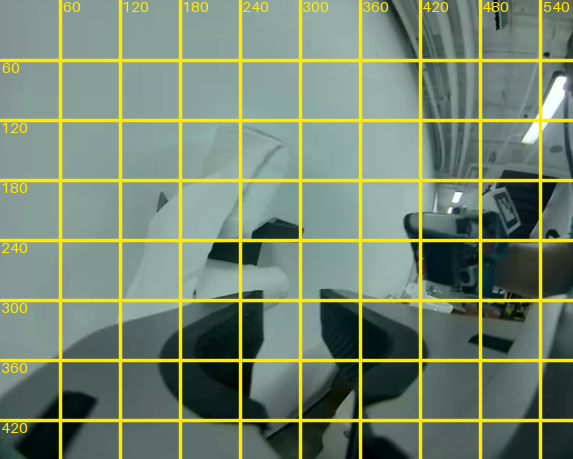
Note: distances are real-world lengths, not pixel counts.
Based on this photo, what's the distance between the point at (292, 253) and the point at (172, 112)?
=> Around 31.3 cm.
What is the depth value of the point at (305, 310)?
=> Around 45.4 cm.
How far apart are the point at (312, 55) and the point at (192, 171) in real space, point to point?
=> Around 35.9 cm.
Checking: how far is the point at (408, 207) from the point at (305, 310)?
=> Around 115.5 cm.
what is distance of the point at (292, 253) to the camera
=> Around 36.5 cm.
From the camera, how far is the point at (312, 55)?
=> Around 27.1 cm.
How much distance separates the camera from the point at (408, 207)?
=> Around 114.1 cm.
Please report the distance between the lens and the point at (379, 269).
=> Around 87.6 cm.
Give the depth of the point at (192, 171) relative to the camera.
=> Around 19.8 cm.
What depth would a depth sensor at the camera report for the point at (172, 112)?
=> Around 16.0 cm.
